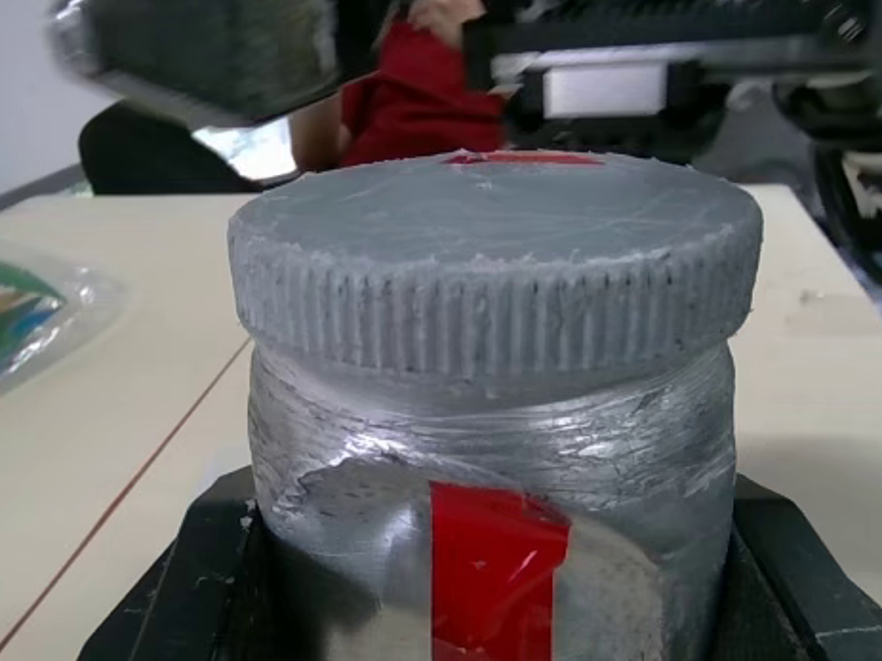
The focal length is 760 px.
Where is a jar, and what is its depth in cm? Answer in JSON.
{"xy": [488, 591], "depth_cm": 6.4}
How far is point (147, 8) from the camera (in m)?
0.07
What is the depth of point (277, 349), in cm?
6.4
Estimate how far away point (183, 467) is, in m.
0.34
